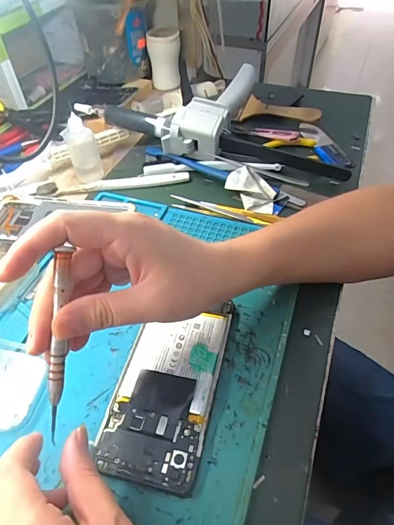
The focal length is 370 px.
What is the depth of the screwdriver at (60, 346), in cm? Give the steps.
Opposite edges: (64, 244), (54, 443)
Real size across the line of sight ≈ 11.5 cm
Size in pixels = √((64 - 54)² + (443 - 244)²) = 199 px
Depth = focal length · real size / size in pixels = 370 · 11.5 / 199 = 21.4 cm
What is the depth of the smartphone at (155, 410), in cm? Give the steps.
Opposite edges: (229, 301), (180, 496)
Real size across the line of sight ≈ 15.2 cm
Size in pixels = √((229 - 180)² + (496 - 301)²) = 201 px
Depth = focal length · real size / size in pixels = 370 · 15.2 / 201 = 28.0 cm
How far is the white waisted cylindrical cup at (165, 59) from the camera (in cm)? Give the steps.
Opposite edges: (163, 28), (163, 91)
Real size across the line of sight ≈ 10.6 cm
Size in pixels = 91 - 28 = 63 px
Depth = focal length · real size / size in pixels = 370 · 10.6 / 63 = 62.3 cm
